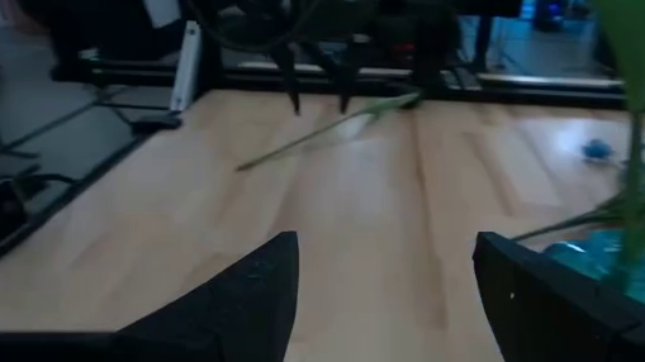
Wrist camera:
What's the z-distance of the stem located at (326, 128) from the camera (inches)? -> 21.3 inches
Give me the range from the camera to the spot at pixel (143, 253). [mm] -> 333 millimeters
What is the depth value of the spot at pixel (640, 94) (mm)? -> 128 millimeters
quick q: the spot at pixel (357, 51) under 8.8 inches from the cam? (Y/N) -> N
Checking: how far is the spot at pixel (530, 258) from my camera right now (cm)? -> 8.3 centimeters
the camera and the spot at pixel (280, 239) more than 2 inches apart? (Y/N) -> Y
